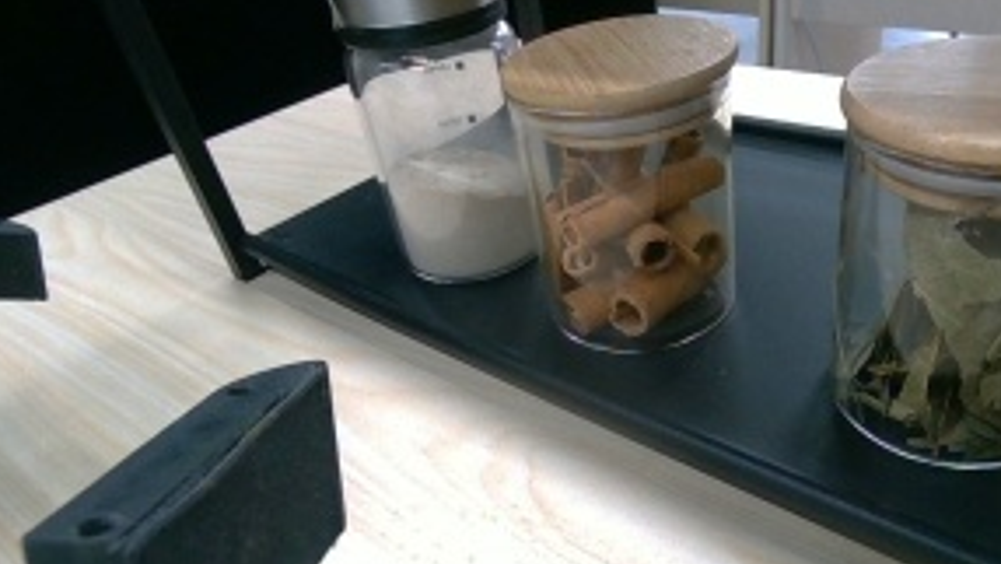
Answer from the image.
nearer of the cinnamon-stick jar near <621, 183> and the leaf jar near <985, 250>:
the leaf jar
the cinnamon-stick jar near <621, 183> width, estimated:
5.6 centimetres
the cinnamon-stick jar near <621, 183> measured length:
9.7 centimetres
